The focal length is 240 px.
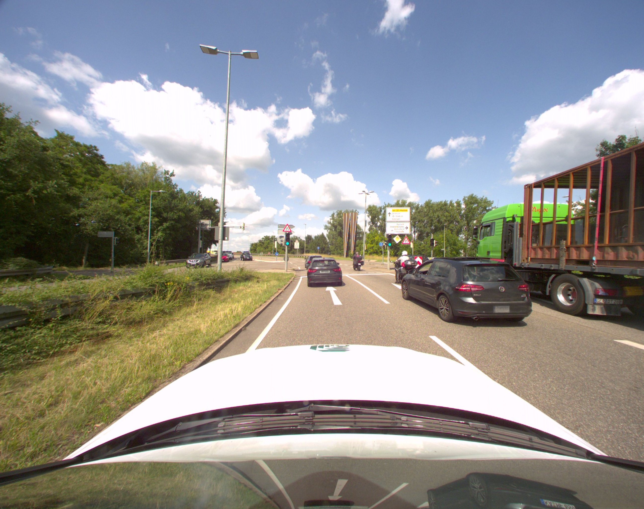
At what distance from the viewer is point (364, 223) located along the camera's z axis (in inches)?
1350

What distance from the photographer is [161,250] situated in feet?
106

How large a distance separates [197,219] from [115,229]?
16916 mm

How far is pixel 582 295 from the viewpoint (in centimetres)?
607

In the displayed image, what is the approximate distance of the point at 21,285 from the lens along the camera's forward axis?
3.55 metres

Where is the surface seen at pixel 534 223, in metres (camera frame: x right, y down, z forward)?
(6.55, -0.91, 7.58)

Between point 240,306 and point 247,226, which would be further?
point 247,226

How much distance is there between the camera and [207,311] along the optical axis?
595 centimetres

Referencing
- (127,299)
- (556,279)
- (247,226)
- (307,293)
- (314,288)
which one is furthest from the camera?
(247,226)

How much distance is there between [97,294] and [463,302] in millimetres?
6904

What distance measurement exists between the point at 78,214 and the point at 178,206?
35.1 ft

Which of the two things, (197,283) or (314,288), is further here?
(314,288)

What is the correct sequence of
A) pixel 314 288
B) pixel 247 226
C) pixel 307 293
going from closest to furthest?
1. pixel 307 293
2. pixel 314 288
3. pixel 247 226

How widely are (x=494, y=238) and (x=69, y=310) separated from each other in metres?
12.5

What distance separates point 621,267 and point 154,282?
34.2 ft

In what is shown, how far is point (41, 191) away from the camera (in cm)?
1376

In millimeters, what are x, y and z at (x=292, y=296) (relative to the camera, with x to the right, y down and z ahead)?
(-1286, 1607, 9115)

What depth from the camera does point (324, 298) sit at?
28.1 feet

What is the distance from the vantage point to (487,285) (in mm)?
4937

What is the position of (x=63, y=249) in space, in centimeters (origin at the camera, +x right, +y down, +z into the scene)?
(-2314, -27, 2118)

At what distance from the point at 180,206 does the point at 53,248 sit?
43.0ft

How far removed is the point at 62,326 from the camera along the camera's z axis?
3.55m

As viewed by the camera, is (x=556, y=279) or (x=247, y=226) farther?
(x=247, y=226)
